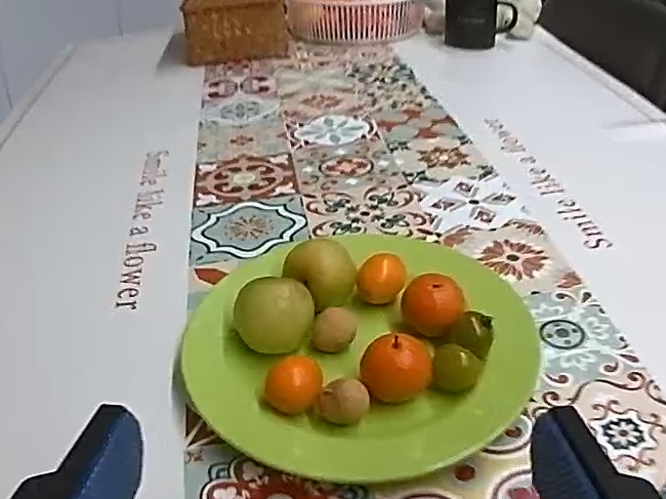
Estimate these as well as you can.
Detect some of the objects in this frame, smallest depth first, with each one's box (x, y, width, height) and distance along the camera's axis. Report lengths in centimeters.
orange tangerine: [263, 355, 61, 60], 33.7 cm
small green fruit: [433, 342, 51, 51], 34.6 cm
green plate: [180, 234, 359, 250], 35.9 cm
small green fruit: [446, 309, 48, 51], 36.6 cm
orange tangerine: [357, 252, 51, 53], 41.5 cm

